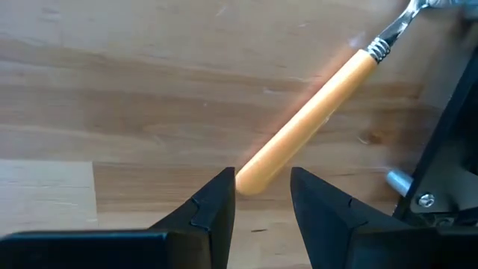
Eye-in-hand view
Operator: In tool terms, how much left/right and up/down until the tool tip points at the orange-handled utensil @ [314, 104] in centimeters? Format: JSON Use signs: + is right and down.
Robot: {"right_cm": 2.7, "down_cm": -2.7}
Operator: Estimate the camera's range to the orange-handled utensil @ [314, 104]. Answer in centimeters. Format: JSON
Robot: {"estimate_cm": 12.5}
Operator: how far forward must the claw go to be level with the black frame rail @ [448, 149]
Answer in centimeters. Format: JSON
Robot: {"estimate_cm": 3.2}
